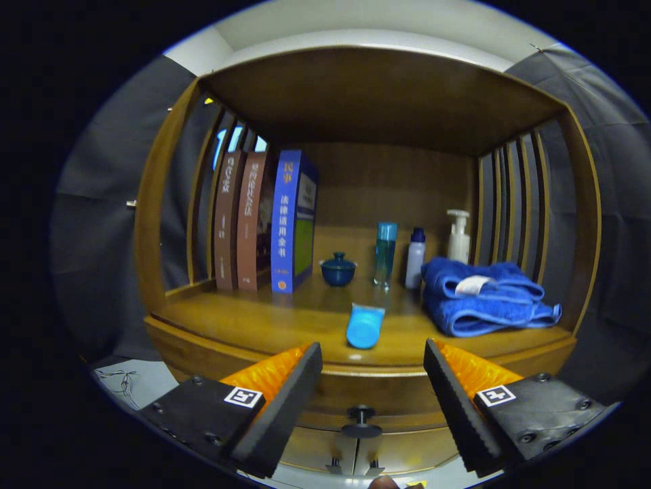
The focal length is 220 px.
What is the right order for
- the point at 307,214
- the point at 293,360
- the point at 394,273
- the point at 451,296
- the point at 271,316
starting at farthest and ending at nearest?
the point at 394,273 → the point at 307,214 → the point at 271,316 → the point at 451,296 → the point at 293,360

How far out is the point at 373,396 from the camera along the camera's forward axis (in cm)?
14.3

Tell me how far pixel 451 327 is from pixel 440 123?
1.276 ft

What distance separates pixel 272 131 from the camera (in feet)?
1.413

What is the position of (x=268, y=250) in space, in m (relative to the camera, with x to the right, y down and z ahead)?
(-0.106, 0.013, 0.400)

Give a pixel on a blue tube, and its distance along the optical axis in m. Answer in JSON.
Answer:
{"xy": [365, 326], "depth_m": 0.179}

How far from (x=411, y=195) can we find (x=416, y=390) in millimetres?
447

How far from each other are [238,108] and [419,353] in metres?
0.491

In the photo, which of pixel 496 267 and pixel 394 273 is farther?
pixel 394 273

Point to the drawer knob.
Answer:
[361, 422]

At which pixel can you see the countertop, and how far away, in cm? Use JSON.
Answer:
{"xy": [239, 319], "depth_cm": 23.9}

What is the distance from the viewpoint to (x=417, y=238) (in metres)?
0.389

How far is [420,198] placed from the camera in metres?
0.464

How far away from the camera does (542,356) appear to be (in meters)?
0.112

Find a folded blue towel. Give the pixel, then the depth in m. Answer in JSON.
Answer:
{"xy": [486, 292], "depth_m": 0.194}

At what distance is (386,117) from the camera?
1.098 feet

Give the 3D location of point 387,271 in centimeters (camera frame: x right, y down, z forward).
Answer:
(11.6, 5.8, 40.3)

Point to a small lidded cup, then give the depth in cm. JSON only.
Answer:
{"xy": [338, 269], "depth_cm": 39.1}

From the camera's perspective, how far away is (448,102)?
233 millimetres

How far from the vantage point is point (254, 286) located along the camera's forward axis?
36.4 centimetres

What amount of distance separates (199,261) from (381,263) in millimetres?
321

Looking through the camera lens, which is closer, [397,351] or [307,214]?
[397,351]
